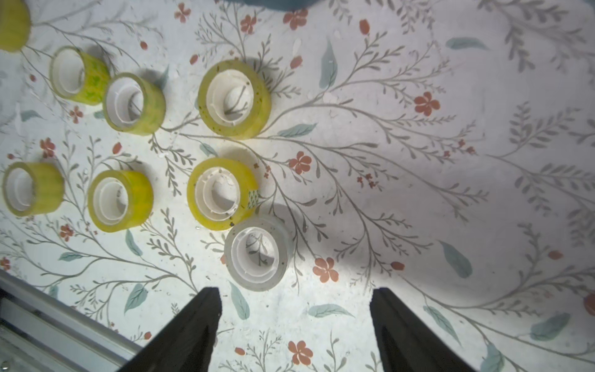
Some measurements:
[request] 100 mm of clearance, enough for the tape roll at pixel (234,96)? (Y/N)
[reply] Y
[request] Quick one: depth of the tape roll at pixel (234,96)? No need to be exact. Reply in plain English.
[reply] The range from the camera to the tape roll at pixel (234,96) is 161 mm.
